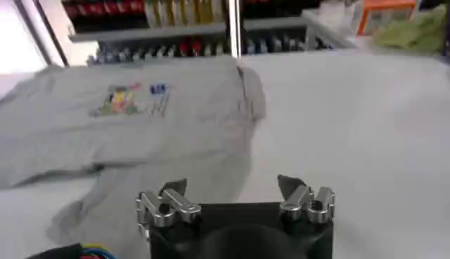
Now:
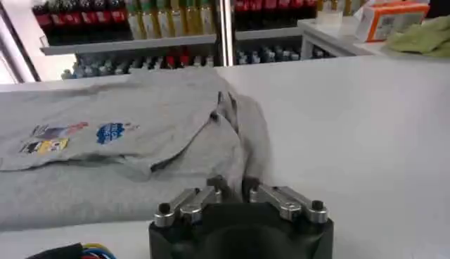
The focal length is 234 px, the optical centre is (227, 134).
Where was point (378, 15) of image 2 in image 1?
[366, 11]
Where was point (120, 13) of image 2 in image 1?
[138, 3]
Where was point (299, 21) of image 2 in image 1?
[303, 11]
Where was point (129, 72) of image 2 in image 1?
[145, 58]
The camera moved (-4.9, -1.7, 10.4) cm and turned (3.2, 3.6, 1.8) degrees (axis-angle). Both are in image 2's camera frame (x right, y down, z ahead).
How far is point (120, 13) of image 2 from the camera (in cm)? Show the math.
In image 1: (138, 3)
Lens distortion: small
Corrected for the turn = (138, 3) rotated by (-3.2, -3.6, -1.8) degrees = (120, 20)
Parallax in y = 20 − 13 = 7 px, too small to triangulate
Estimated depth ≈ 113.3 cm
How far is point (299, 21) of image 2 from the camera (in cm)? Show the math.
In image 1: (303, 11)
Lens distortion: small
Corrected for the turn = (303, 11) rotated by (-3.2, -3.6, -1.8) degrees = (282, 27)
Parallax in x = 282 − 299 = -17 px
Pixels from centre = 282 − 227 = 55 px
Depth = (focal length × move right − pixels from centre × move ahead) / parallax = (234 × (-4.9) − 55 × 10.4) / (-17) = (-1146.6 − 572) / (-17) = -1718.6 / (-17) = 101.1 cm
